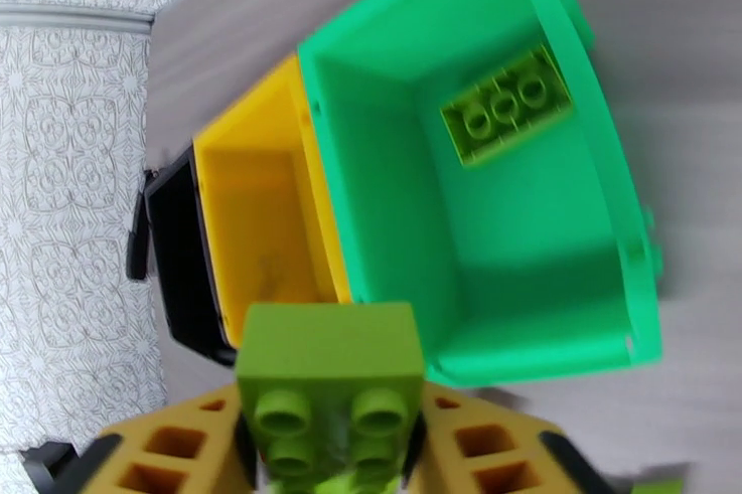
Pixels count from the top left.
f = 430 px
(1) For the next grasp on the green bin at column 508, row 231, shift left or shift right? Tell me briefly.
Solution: From what I can see, right.
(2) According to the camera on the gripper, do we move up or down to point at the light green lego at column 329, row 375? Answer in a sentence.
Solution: It has to go up to point at the light green lego at column 329, row 375.
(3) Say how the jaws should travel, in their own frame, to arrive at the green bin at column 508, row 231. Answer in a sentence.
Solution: Using the gripper's own axes, the move from the fingertips to the green bin at column 508, row 231 is 85 mm to the right, 25 mm down and 112 mm forward.
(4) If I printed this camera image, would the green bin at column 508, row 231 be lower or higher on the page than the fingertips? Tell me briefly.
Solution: In the camera image, the green bin at column 508, row 231 appears higher than the fingertips.
